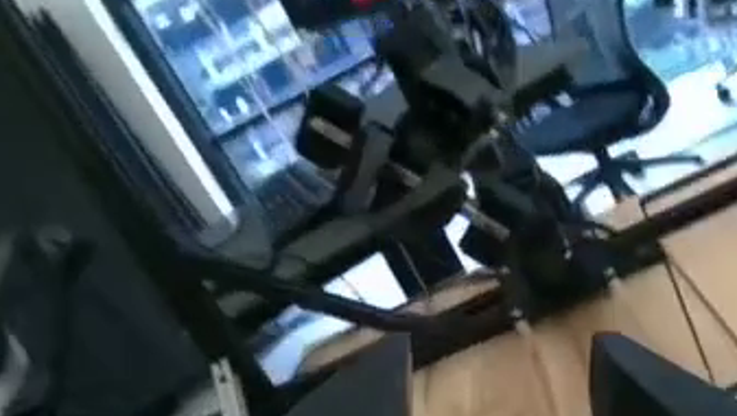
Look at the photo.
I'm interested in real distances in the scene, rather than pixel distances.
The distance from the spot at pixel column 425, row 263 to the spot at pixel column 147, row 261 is 52 cm.
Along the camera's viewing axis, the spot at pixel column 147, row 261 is 77 cm out.
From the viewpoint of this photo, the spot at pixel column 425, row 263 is 118 cm away.
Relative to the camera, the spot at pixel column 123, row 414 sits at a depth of 98 cm.
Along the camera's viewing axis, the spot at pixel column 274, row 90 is 409 cm out.
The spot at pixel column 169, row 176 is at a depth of 418 cm.
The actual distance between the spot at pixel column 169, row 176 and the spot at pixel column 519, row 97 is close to 384 cm.
